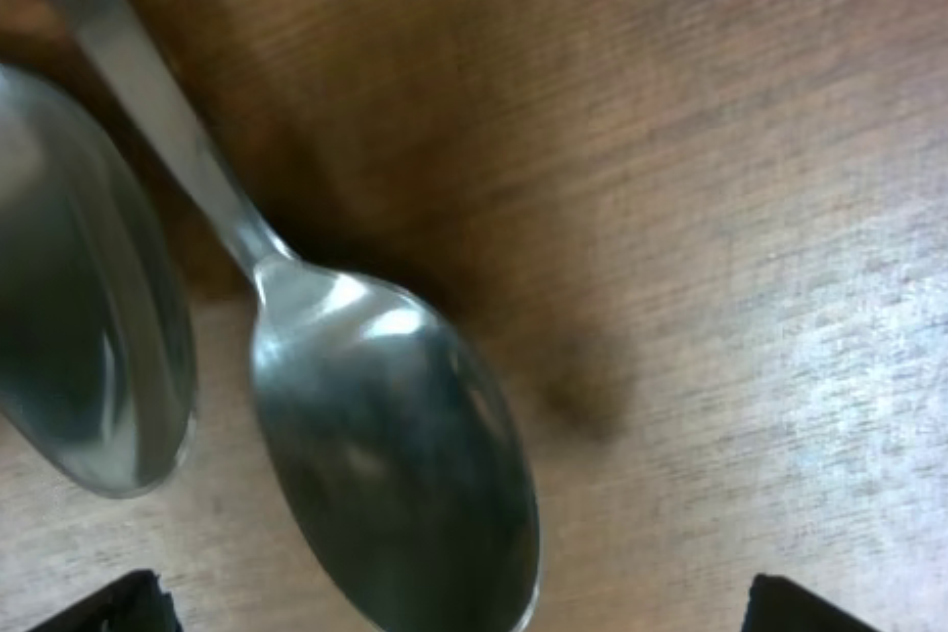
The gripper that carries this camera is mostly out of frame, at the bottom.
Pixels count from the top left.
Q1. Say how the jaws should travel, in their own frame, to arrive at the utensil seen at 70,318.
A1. 5.2 centimeters to the left, 3.9 centimeters up, 1.3 centimeters forward

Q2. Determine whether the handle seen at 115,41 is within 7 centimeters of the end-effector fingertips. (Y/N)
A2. N

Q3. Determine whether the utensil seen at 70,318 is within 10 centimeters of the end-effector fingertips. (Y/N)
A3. Y

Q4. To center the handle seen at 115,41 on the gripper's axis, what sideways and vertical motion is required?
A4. 4.7 centimeters to the left, 7.4 centimeters up

